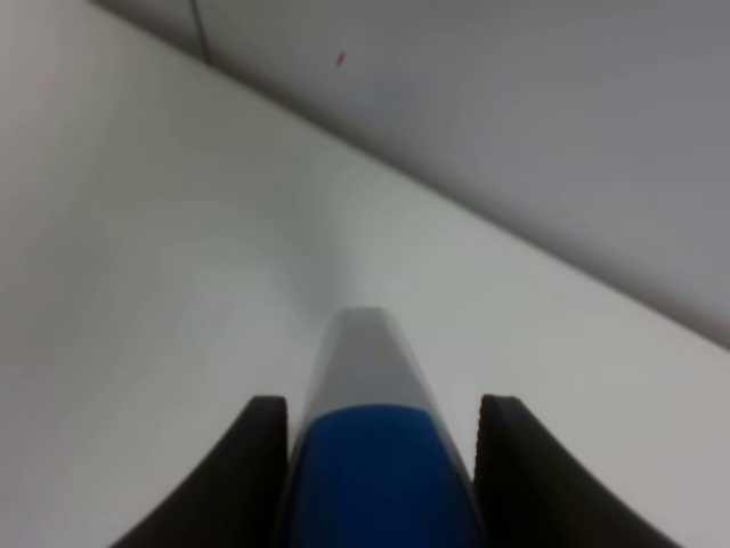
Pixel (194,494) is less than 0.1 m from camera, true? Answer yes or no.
Yes
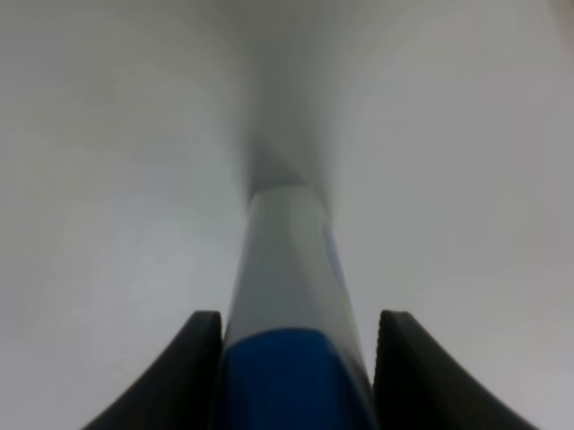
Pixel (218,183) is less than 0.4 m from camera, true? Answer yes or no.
Yes
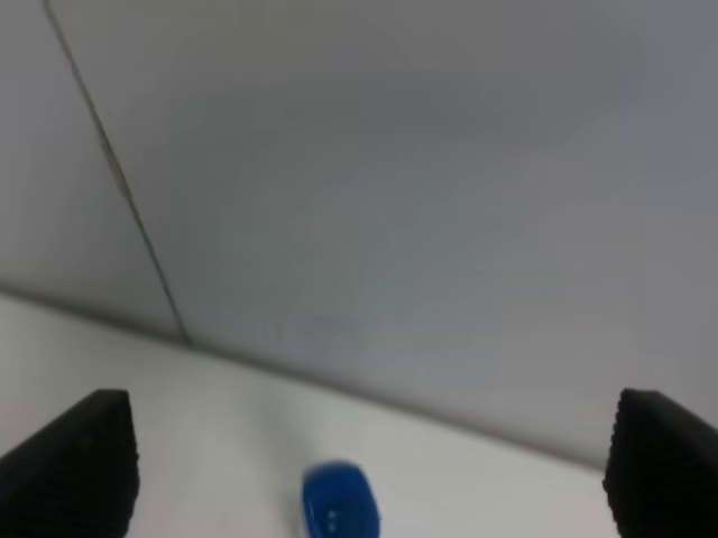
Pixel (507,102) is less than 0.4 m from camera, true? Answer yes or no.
Yes
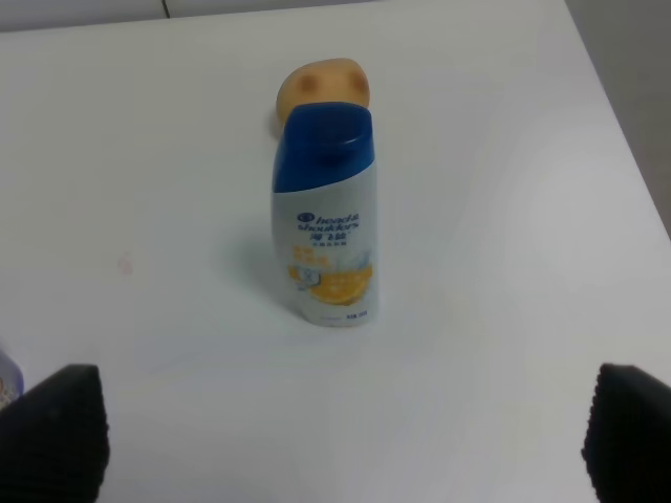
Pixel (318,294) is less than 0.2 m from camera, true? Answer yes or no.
No
